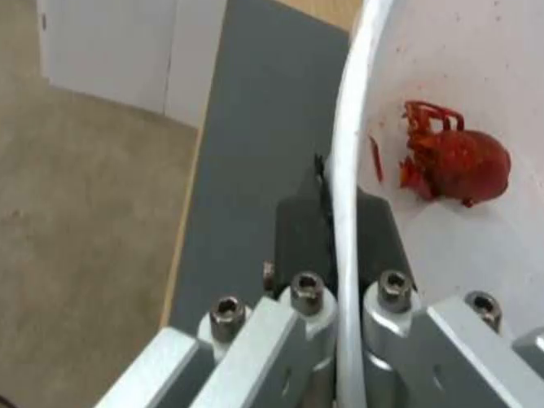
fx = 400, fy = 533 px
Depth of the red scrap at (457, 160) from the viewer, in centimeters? It's about 19.1 cm away.
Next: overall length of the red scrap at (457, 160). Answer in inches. Roughly 2.1 in at its longest.
